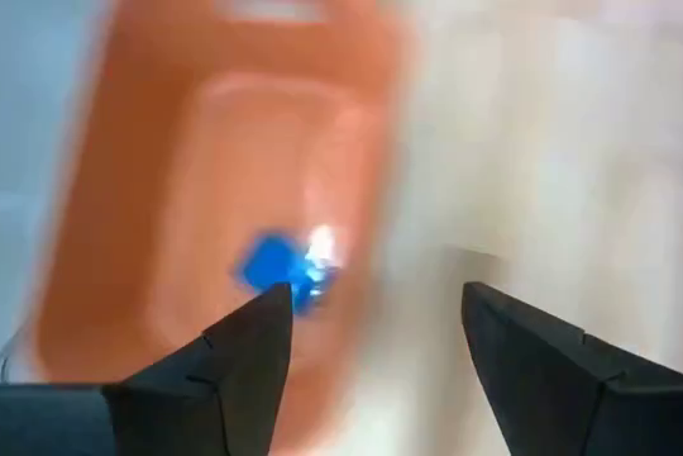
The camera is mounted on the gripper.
Q1. The blue block at 268,265 closer than 200 mm to the fingertips?
A1. yes

